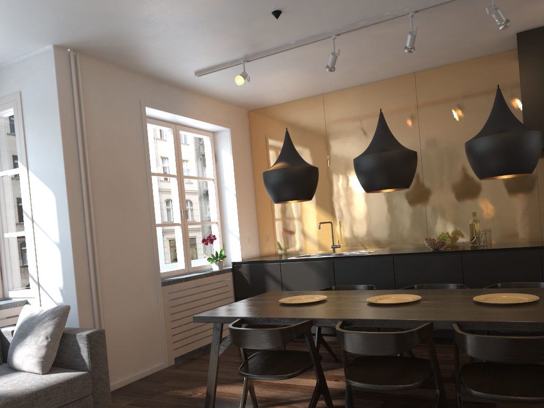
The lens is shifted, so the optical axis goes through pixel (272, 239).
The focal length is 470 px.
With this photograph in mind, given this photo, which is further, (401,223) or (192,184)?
(192,184)

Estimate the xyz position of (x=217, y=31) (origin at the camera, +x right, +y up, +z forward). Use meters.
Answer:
(-0.42, 1.61, 3.65)

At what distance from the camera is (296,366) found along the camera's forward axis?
2.79 meters

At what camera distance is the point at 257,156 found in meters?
6.09

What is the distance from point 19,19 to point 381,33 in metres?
2.75

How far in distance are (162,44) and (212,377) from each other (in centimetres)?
263

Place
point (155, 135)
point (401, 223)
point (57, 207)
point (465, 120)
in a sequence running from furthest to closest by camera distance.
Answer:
1. point (155, 135)
2. point (401, 223)
3. point (465, 120)
4. point (57, 207)

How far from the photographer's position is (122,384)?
400cm

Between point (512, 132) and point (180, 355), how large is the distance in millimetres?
3516

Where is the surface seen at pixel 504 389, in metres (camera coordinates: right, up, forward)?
(1.08, -0.69, 2.18)

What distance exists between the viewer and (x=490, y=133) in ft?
8.63

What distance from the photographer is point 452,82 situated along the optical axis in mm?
4897

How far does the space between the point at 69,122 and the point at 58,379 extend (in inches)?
77.9

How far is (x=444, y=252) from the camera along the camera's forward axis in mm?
4366

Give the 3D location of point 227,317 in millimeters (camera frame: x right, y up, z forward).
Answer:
(-291, -512, 3079)

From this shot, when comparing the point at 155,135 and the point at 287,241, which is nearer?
the point at 287,241

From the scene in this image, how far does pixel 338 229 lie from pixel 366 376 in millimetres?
3223

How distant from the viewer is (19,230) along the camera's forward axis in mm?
44438

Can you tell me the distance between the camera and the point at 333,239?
18.5 feet

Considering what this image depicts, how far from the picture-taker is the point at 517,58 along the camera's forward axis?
460cm

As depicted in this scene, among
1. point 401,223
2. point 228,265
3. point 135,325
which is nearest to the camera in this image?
point 135,325

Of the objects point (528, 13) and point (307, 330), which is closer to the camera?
point (307, 330)

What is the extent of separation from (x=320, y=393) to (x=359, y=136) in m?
3.43
